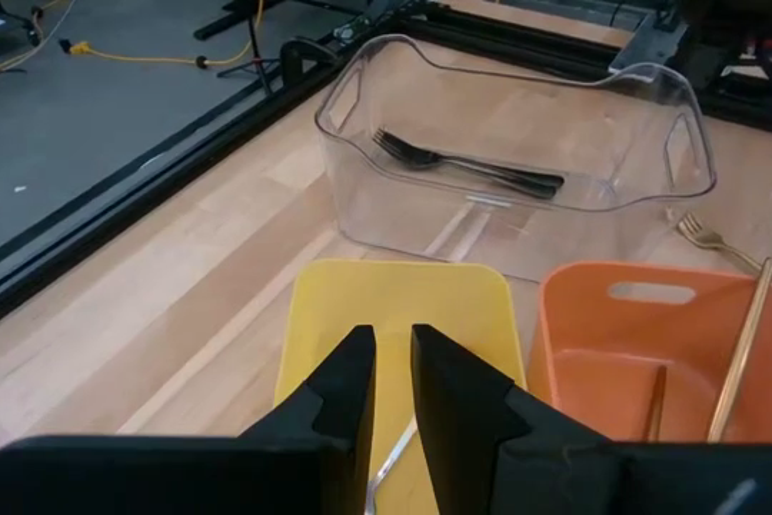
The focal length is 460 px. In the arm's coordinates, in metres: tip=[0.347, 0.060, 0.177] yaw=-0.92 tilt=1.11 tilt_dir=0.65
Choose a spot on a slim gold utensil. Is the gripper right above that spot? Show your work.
Slim gold utensil: at (754, 314)
Going straight down, the gripper lands: below the picture
Gap right in the picture ≈ 0.205 m
Gap up in the picture ≈ 0.086 m
Picture right, in the arm's axes = (cos(yaw), sin(yaw)) = (cos(-0.92), sin(-0.92)) = (0.606, -0.796)
Picture up, in the arm's axes = (-sin(yaw), cos(yaw)) = (0.796, 0.606)
Move = gap right × picture right + gap up × picture up = 0.205 × (0.606, -0.796) + 0.086 × (0.796, 0.606) = (0.193, -0.111) m
New position = tip + move = (0.347, 0.060) + (0.193, -0.111) = (0.540, -0.051) m
Length of the move = √(0.193² + (-0.111)²) = 0.223 m
Lined up (within 0.02 m)? 0.223 ≥ 0.02, so no
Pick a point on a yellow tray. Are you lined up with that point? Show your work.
Yellow tray: at (392, 295)
Going straight down, the gripper lands: below the picture
Gap right in the picture ≈ 0.019 m
Gap up in the picture ≈ 0.132 m
Picture right, in the arm's axes = (cos(yaw), sin(yaw)) = (cos(-0.92), sin(-0.92)) = (0.606, -0.796)
Picture up, in the arm's axes = (-sin(yaw), cos(yaw)) = (0.796, 0.606)
Move = gap right × picture right + gap up × picture up = 0.019 × (0.606, -0.796) + 0.132 × (0.796, 0.606) = (0.117, 0.065) m
New position = tip + move = (0.347, 0.060) + (0.117, 0.065) = (0.464, 0.125) m
Length of the move = √(0.117² + 0.065²) = 0.134 m
Lined up (within 0.02 m)? 0.134 ≥ 0.02, so no
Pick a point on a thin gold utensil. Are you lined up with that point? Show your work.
Thin gold utensil: at (696, 233)
Going straight down, the gripper lands: below the picture
Gap right in the picture ≈ 0.279 m
Gap up in the picture ≈ 0.218 m
Picture right, in the arm's axes = (cos(yaw), sin(yaw)) = (cos(-0.92), sin(-0.92)) = (0.606, -0.796)
Picture up, in the arm's axes = (-sin(yaw), cos(yaw)) = (0.796, 0.606)
Move = gap right × picture right + gap up × picture up = 0.279 × (0.606, -0.796) + 0.218 × (0.796, 0.606) = (0.343, -0.090) m
New position = tip + move = (0.347, 0.060) + (0.343, -0.090) = (0.690, -0.030) m
Length of the move = √(0.343² + (-0.090)²) = 0.355 m
Lined up (within 0.02 m)? 0.355 ≥ 0.02, so no
